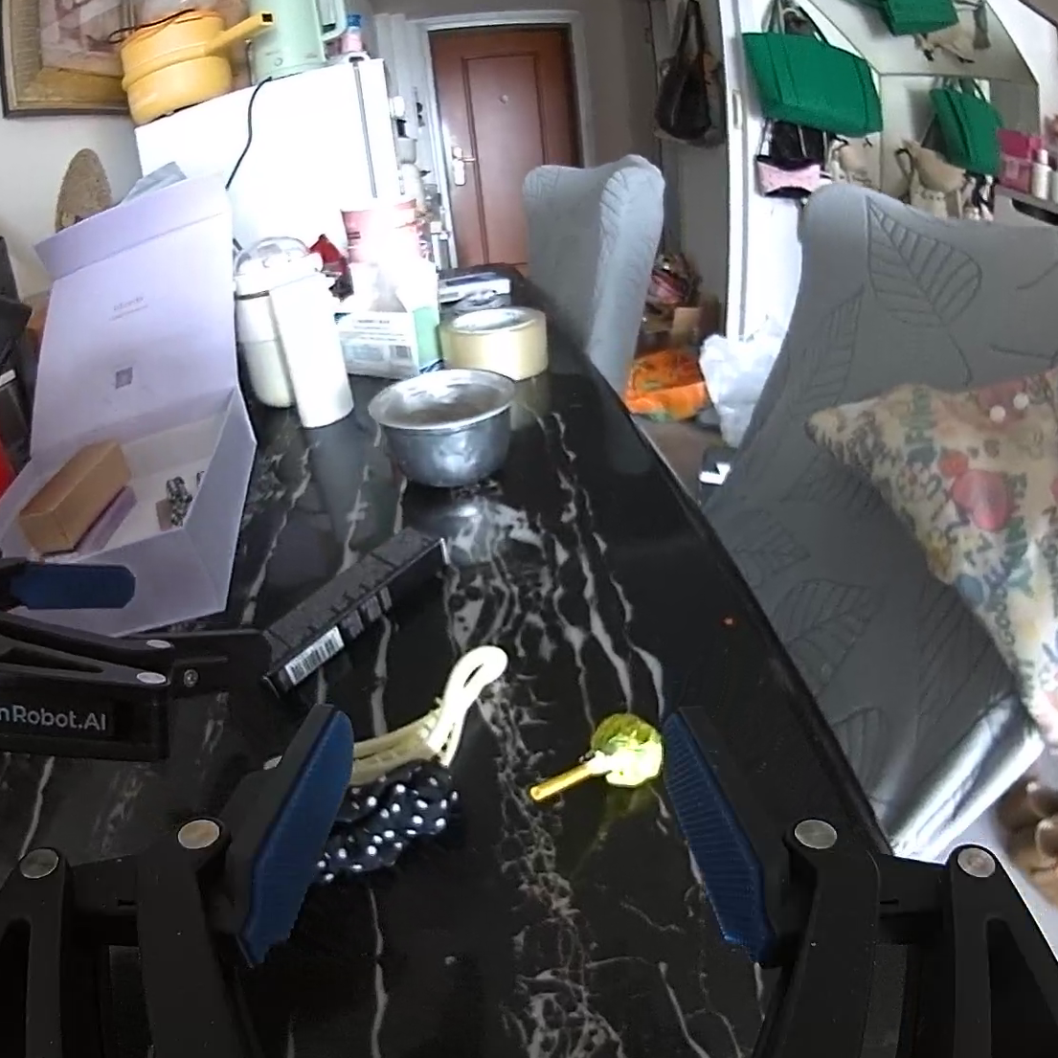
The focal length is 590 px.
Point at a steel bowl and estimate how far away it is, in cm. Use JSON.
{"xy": [448, 429], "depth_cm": 34.1}
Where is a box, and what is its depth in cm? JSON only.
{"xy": [139, 360], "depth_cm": 43.8}
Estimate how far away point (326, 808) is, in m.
0.097
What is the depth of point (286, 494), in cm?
40.6
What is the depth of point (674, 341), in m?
2.174
